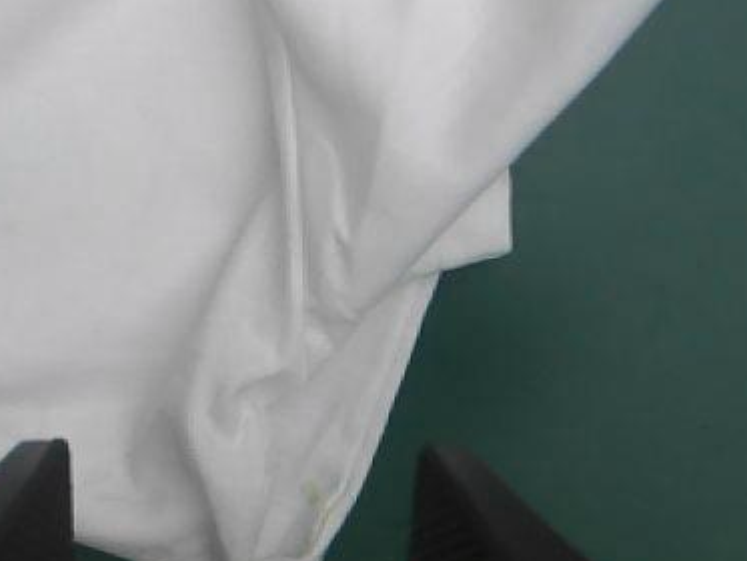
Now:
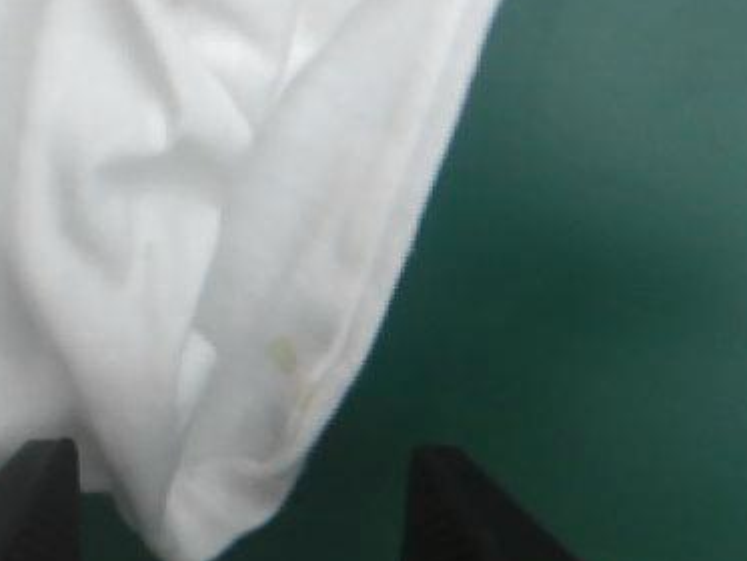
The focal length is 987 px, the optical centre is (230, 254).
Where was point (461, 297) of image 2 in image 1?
[414, 461]
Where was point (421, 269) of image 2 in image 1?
[391, 443]
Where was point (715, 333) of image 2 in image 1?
[557, 487]
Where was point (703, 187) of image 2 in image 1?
[544, 402]
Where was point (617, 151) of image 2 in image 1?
[497, 380]
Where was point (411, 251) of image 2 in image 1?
[385, 432]
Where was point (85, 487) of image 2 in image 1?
out of view
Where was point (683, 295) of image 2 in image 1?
[538, 464]
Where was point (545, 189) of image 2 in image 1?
[459, 400]
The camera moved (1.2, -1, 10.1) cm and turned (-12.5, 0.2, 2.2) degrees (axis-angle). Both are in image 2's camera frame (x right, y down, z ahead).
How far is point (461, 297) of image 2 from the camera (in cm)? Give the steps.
Same point in image 1: (414, 461)
Lens distortion: small
With the camera's turn undone = (414, 461) rotated by (12.5, -0.2, -2.2) degrees = (410, 236)
Shift in y = 236 - 297 = -61 px
Pixels from centre = 236 - 254 = -18 px
Depth = (focal length * move down - pixels from centre * move ahead) / shift = (987 * (-1) - (-18) * 10.1) / (-61) = (-987 - (-181.8)) / (-61) = -805.2 / (-61) = 13.2 cm
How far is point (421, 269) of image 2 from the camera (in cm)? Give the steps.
Same point in image 1: (391, 443)
Lens distortion: small
With the camera's turn undone = (391, 443) rotated by (12.5, -0.2, -2.2) degrees = (388, 219)
Shift in y = 219 - 269 = -50 px
Pixels from centre = 219 - 254 = -35 px
Depth = (focal length * move down - pixels from centre * move ahead) / shift = (987 * (-1) - (-35) * 10.1) / (-50) = (-987 - (-353.5)) / (-50) = -633.5 / (-50) = 12.7 cm
